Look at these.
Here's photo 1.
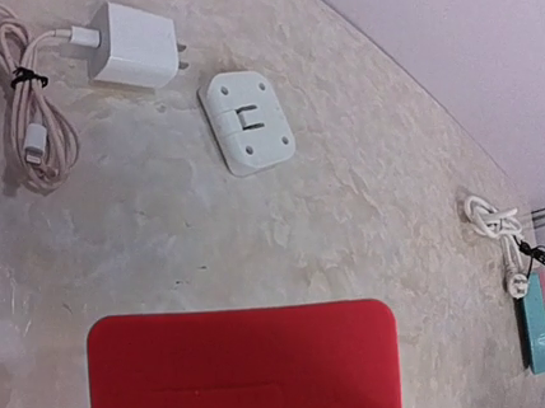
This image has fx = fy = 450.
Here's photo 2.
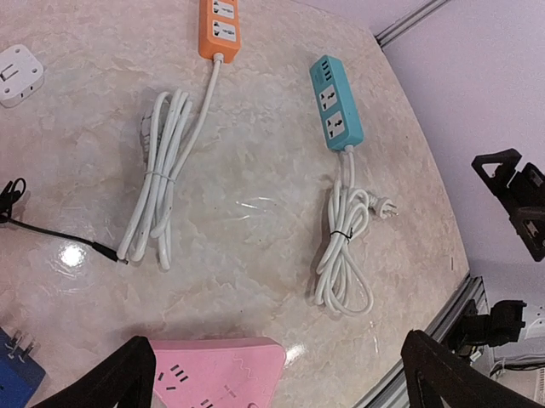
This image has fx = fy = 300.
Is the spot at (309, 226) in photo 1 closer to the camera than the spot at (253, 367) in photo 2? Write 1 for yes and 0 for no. 0
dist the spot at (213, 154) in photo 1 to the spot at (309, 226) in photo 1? 89 mm.
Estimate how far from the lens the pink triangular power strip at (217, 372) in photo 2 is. 223 mm.
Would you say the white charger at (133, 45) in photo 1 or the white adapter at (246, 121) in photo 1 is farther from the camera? The white adapter.
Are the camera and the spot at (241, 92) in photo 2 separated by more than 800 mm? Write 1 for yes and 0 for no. 0
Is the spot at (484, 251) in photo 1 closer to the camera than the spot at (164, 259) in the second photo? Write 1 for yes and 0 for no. 0
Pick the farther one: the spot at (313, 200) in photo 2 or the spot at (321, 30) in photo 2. The spot at (321, 30) in photo 2.
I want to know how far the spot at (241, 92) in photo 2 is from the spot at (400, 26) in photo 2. 630 mm.
